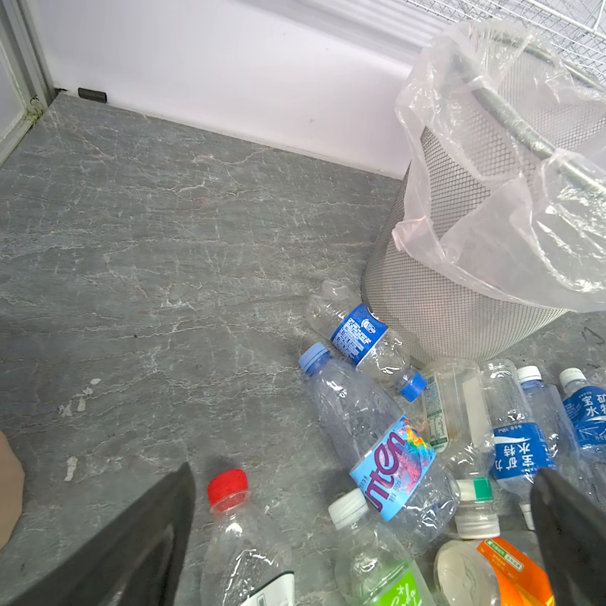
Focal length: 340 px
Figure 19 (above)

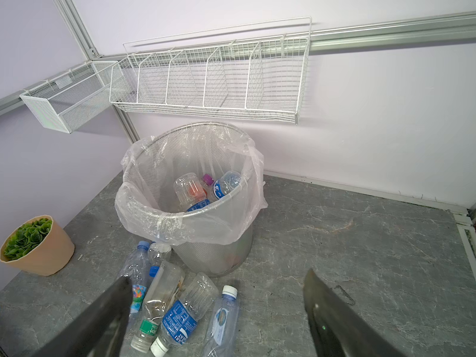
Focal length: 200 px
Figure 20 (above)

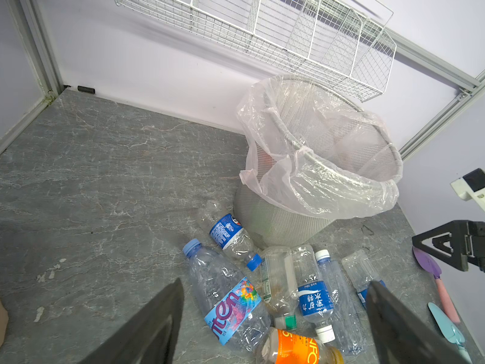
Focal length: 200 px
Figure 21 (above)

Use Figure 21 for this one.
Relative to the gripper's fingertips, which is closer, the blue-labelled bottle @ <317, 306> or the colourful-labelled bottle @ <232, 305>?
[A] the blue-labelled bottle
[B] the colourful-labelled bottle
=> B
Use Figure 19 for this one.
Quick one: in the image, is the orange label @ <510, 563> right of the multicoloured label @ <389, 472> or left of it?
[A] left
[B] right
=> B
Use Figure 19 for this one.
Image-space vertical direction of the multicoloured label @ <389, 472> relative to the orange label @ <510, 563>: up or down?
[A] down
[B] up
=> B
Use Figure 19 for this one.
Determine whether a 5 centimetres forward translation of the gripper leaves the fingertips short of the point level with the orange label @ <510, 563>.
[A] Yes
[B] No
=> A
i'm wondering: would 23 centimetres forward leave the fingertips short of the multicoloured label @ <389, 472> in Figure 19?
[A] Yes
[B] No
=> B
